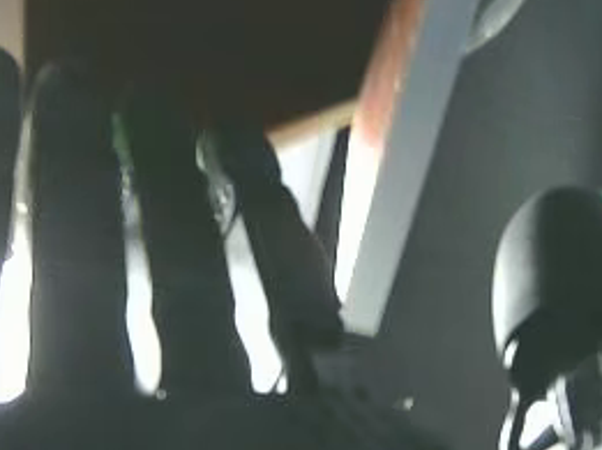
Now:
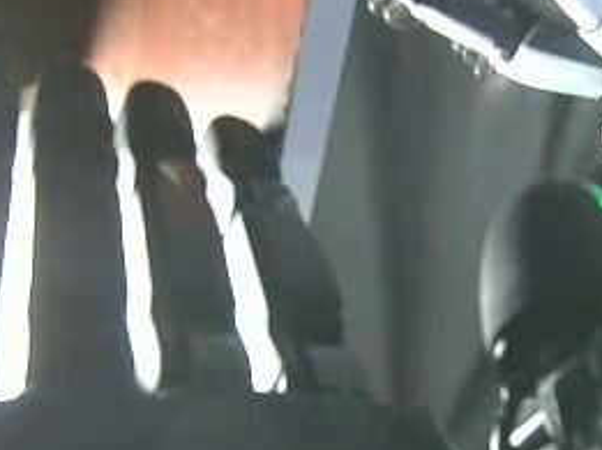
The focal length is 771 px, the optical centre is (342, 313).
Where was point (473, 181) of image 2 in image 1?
out of view
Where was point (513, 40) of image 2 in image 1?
out of view
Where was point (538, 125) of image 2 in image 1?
out of view
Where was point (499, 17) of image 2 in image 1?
out of view
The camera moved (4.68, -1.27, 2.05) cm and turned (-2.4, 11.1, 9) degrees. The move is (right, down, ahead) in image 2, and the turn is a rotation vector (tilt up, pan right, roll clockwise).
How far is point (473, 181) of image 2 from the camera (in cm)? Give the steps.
Match in image 1: out of view, so can't triangulate
Estimated depth ≈ 95.6 cm
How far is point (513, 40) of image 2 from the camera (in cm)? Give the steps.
Match in image 1: out of view, so can't triangulate
Estimated depth ≈ 42.4 cm
